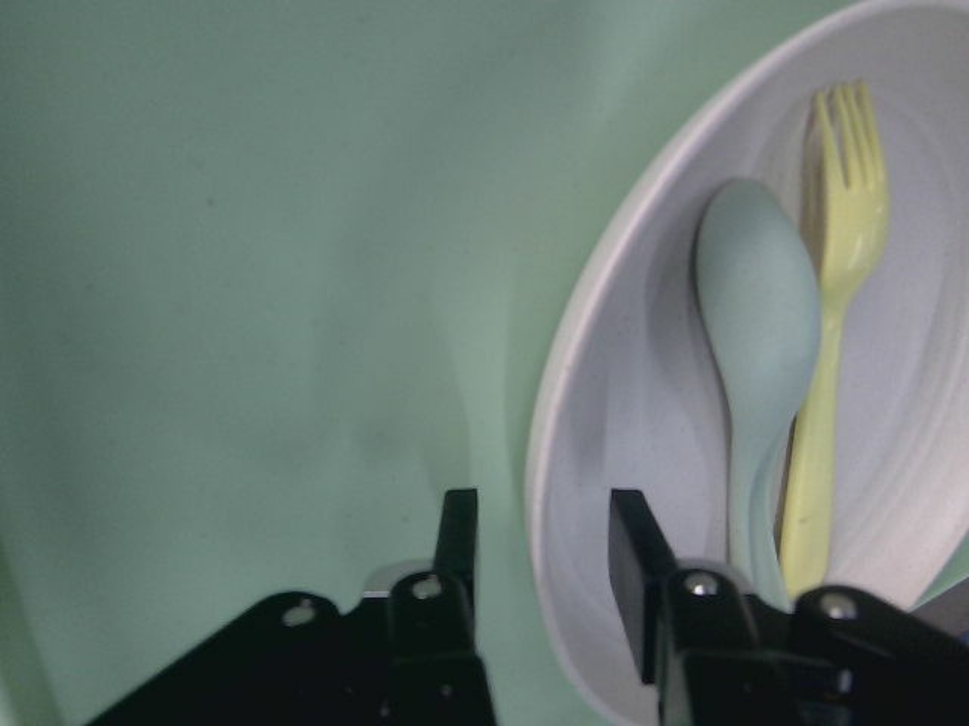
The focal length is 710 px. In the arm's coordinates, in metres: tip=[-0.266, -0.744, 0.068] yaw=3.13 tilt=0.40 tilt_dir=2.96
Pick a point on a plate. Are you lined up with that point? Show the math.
Plate: pixel (630, 409)
Where the gripper would land: (478, 458)
Gap right in the picture ≈ 0.047 m
Gap up in the picture ≈ 0.010 m
Picture right, in the arm's axes = (cos(yaw), sin(yaw)) = (cos(3.13), sin(3.13)) = (-1.000, 0.012)
Picture up, in the arm's axes = (-sin(yaw), cos(yaw)) = (-0.012, -1.000)
Move = gap right × picture right + gap up × picture up = 0.047 × (-1.000, 0.012) + 0.010 × (-0.012, -1.000) = (-0.047, -0.009) m
Goal = tip + move = (-0.266, -0.744) + (-0.047, -0.009) = (-0.313, -0.753) m
Length of the move = √((-0.047)² + (-0.009)²) = 0.048 m
Lined up (within 0.02 m)? 0.048 ≥ 0.02, so no
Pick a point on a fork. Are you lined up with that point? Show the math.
Fork: pixel (845, 189)
Where the gripper would land: (478, 458)
Gap right in the picture ≈ 0.104 m
Gap up in the picture ≈ 0.072 m
Picture right, in the arm's axes = (cos(yaw), sin(yaw)) = (cos(3.13), sin(3.13)) = (-1.000, 0.012)
Picture up, in the arm's axes = (-sin(yaw), cos(yaw)) = (-0.012, -1.000)
Move = gap right × picture right + gap up × picture up = 0.104 × (-1.000, 0.012) + 0.072 × (-0.012, -1.000) = (-0.105, -0.071) m
Goal = tip + move = (-0.266, -0.744) + (-0.105, -0.071) = (-0.371, -0.815) m
Length of the move = √((-0.105)² + (-0.071)²) = 0.127 m
Lined up (within 0.02 m)? 0.127 ≥ 0.02, so no
